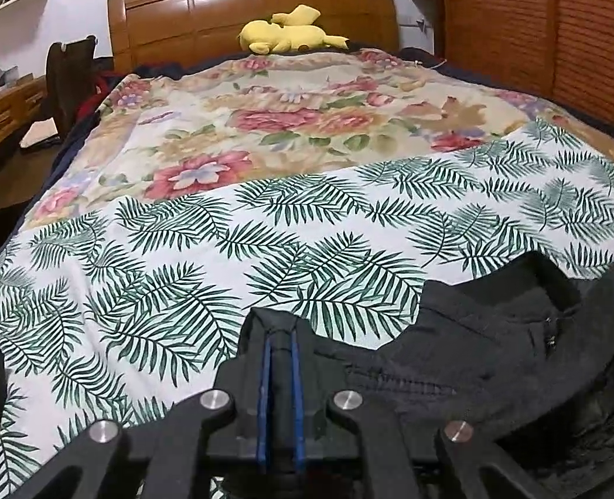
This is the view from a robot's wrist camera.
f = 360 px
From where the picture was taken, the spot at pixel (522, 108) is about 29.3 in away.
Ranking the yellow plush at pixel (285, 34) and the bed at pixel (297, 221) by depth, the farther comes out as the yellow plush.
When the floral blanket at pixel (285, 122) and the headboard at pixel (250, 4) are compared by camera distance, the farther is the headboard.
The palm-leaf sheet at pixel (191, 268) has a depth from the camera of 17.2 in.
